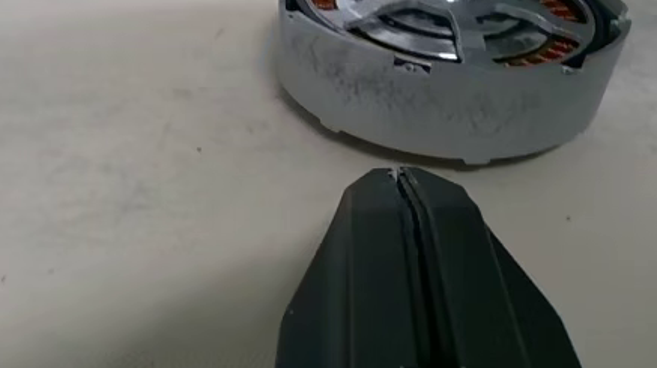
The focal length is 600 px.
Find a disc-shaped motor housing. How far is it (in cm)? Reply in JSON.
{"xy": [427, 44], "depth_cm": 14.6}
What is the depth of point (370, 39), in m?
0.15
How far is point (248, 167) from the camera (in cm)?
14.2
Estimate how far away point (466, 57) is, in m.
0.14
